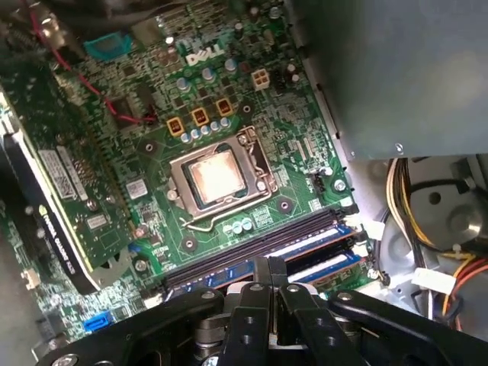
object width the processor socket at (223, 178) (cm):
5.0
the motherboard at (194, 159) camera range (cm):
21.2
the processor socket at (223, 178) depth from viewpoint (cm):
21.3
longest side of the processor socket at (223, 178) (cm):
7.3
